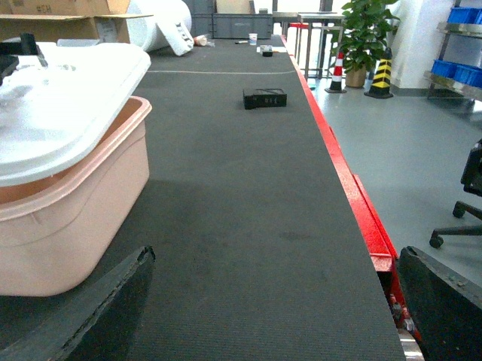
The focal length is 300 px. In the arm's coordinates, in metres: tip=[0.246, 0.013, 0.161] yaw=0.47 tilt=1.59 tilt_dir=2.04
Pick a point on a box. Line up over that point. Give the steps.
Box: at (67, 219)
Where the gripper would land: below the image
Offset right in the image: about -0.183 m
Offset up in the image: about 0.159 m
Image right, in the arm's axes = (cos(yaw), sin(yaw)) = (cos(0.47), sin(0.47)) = (0.892, 0.453)
Image up, in the arm's axes = (-sin(yaw), cos(yaw)) = (-0.453, 0.892)
Move = offset right * image right + offset up * image up = -0.183 * (0.892, 0.453) + 0.159 * (-0.453, 0.892) = (-0.235, 0.059) m
Goal = tip + move = (0.246, 0.013) + (-0.235, 0.059) = (0.011, 0.072) m
Distance to move = sqrt((-0.235)^2 + 0.059^2) = 0.242 m
Lined up before moving (within 0.02 m)? 0.242 >= 0.02, so no
